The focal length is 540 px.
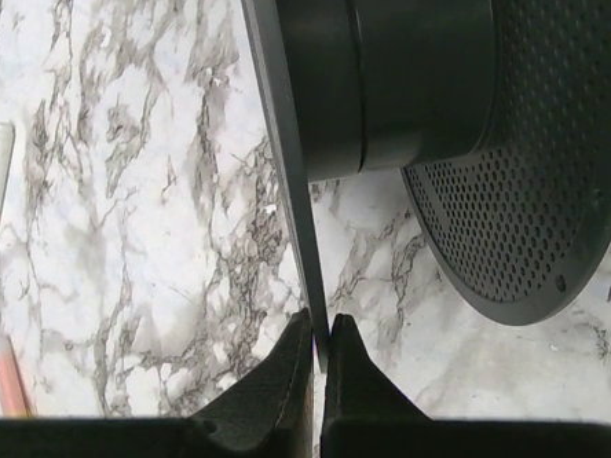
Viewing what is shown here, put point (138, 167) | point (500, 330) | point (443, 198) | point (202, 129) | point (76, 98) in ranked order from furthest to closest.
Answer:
point (76, 98) → point (138, 167) → point (202, 129) → point (500, 330) → point (443, 198)

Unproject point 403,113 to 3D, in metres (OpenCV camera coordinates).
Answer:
(0.028, -0.032, 0.151)

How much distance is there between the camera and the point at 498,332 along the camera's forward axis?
26.5 centimetres

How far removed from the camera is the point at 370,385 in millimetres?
91

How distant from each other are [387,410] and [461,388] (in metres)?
0.221

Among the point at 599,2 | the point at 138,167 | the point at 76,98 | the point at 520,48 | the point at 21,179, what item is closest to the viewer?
the point at 599,2

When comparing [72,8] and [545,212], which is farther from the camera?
[72,8]

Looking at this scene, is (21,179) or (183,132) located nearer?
(183,132)

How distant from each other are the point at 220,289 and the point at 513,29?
0.902ft

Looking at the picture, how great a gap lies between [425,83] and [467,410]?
0.199m

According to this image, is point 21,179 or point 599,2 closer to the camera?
point 599,2

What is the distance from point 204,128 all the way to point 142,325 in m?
0.162

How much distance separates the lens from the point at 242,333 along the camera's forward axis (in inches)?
14.28

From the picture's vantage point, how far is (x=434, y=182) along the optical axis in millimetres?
201

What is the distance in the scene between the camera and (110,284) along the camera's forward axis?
434 millimetres

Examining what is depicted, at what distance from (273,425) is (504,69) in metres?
0.112

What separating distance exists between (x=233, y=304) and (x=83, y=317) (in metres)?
0.168

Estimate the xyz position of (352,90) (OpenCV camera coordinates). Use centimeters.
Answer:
(1.3, -3.7, 14.6)

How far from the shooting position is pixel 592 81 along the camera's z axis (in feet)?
0.368

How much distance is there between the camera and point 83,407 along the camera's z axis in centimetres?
48.0

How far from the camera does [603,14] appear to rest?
0.347ft

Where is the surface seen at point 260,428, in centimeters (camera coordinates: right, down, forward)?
(-0.6, 2.7, 7.2)

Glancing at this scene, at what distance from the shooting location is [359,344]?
11.7 cm
